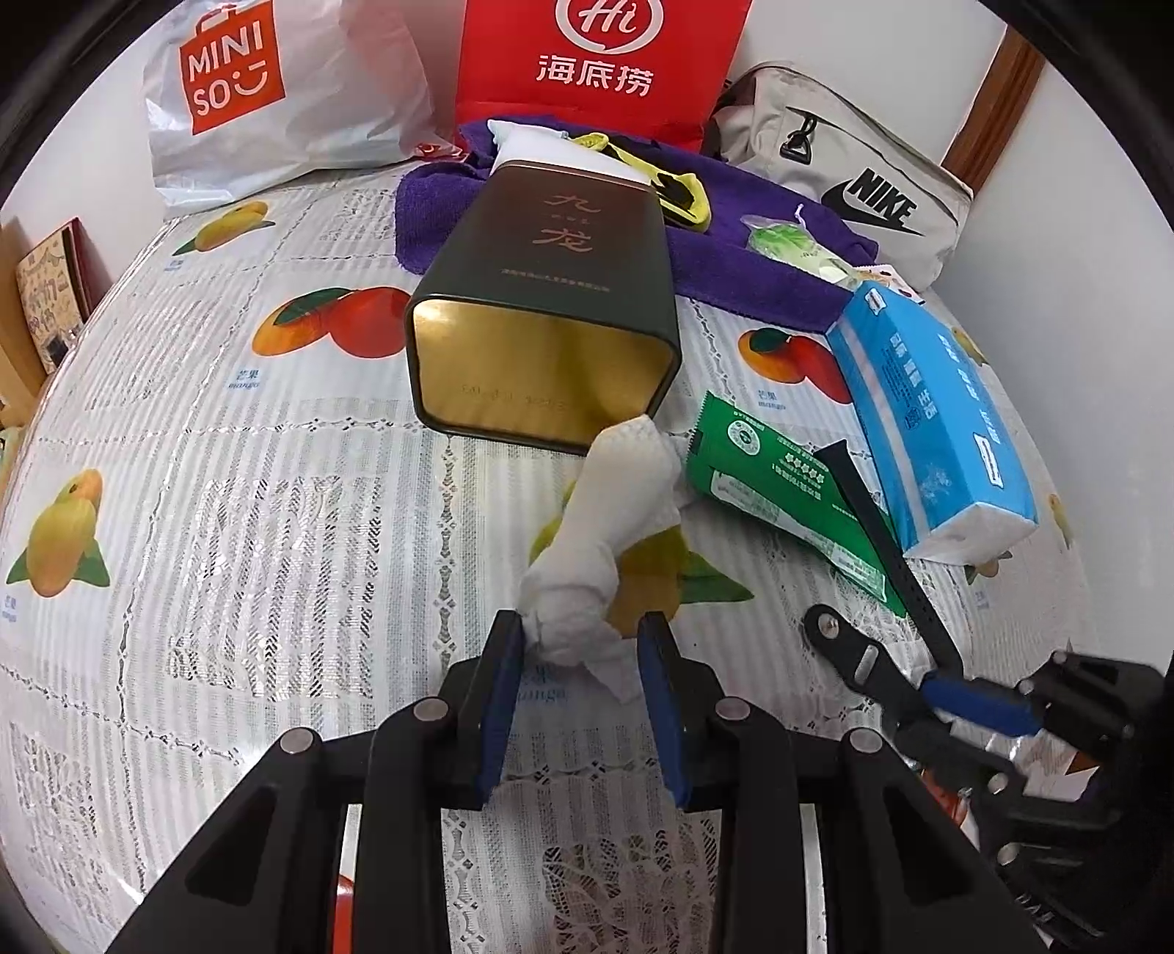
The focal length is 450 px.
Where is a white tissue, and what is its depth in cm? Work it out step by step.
Pixel: (621, 501)
Edge pixels: (573, 665), (630, 420)
Apparent span = sqrt((630 - 573)^2 + (665 - 420)^2) = 252 px
Physical span ≈ 7.7 cm
Distance = focal length * physical span / apparent span = 450 * 7.7 / 252 = 13.8 cm
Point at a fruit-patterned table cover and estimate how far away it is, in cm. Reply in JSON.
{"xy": [242, 544], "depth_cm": 12.2}
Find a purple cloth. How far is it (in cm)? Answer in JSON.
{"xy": [715, 269], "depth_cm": 21.3}
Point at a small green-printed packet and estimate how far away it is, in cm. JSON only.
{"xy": [739, 461], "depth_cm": 17.2}
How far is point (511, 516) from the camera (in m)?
0.149
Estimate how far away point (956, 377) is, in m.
0.168
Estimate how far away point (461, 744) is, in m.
0.072
